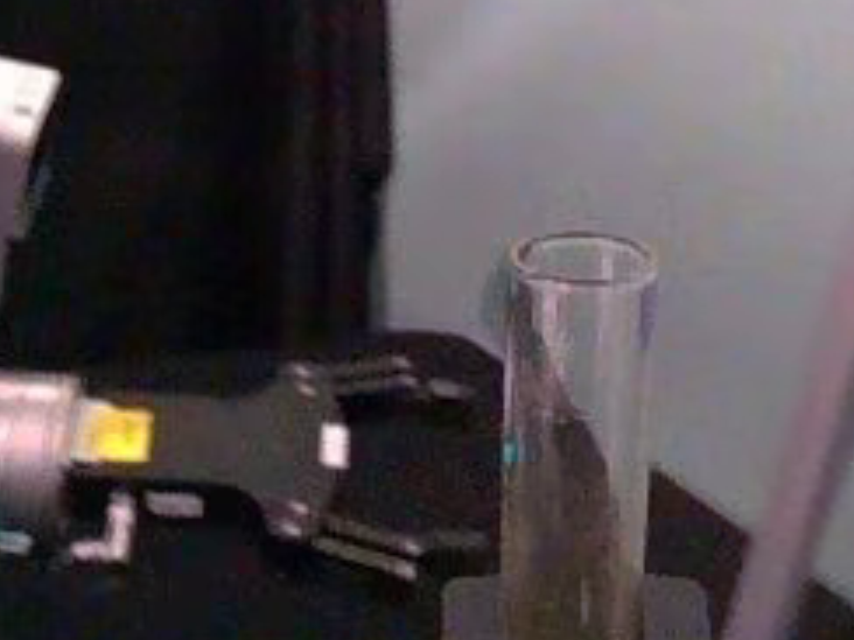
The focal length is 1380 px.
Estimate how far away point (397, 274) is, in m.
1.14
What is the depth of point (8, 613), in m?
0.63
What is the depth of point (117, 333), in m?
1.12
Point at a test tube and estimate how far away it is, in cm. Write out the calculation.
Position in the image: (575, 330)
Edge pixels: (504, 563), (641, 566)
Size in pixels = √((641 - 504)² + (566 - 563)²) = 137 px
Physical size ≈ 1.4 cm
Distance from the camera = focal length × physical size / size in pixels = 1380 × 1.4 / 137 = 14.1 cm
